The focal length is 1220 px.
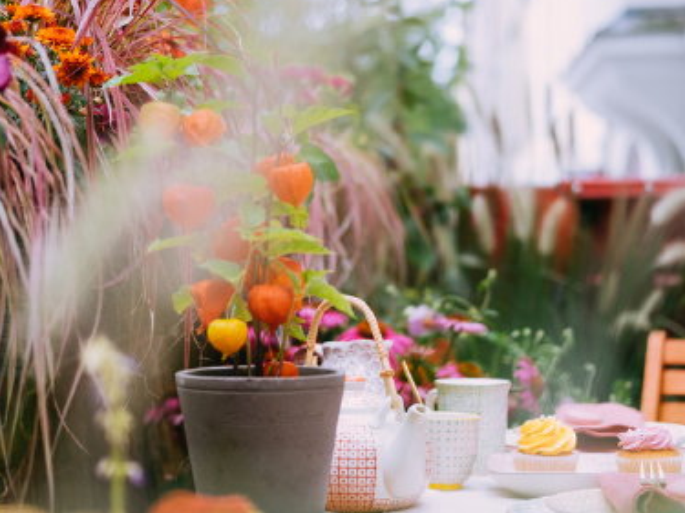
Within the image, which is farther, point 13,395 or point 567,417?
point 567,417

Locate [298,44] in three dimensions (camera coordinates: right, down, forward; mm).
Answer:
(-83, -399, 2291)

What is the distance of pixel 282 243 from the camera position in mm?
1006

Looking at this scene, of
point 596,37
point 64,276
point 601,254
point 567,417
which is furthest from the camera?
point 596,37

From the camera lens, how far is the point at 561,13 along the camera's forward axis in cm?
1017

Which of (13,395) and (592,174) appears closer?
(13,395)

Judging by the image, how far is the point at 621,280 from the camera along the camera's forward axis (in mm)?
3165

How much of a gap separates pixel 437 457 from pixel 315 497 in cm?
31

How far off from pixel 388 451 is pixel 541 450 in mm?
209

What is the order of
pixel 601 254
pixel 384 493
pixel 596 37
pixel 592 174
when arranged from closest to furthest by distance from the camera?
pixel 384 493
pixel 601 254
pixel 592 174
pixel 596 37

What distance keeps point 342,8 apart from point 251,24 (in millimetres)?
4095

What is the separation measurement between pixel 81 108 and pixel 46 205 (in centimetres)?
25

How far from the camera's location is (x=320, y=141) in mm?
2060

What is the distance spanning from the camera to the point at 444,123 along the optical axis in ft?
25.8

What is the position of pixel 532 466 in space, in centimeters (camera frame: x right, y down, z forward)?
(20, 22, 128)

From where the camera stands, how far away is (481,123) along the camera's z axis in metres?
3.22

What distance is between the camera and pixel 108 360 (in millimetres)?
471

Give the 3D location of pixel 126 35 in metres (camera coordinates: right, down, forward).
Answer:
(-0.23, -0.24, 1.32)

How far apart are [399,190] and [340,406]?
2.41 m

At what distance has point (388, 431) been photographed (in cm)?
120

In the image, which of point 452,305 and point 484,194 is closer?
point 452,305

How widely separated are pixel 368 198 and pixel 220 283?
60.4 inches

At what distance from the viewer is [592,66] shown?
6.96 metres
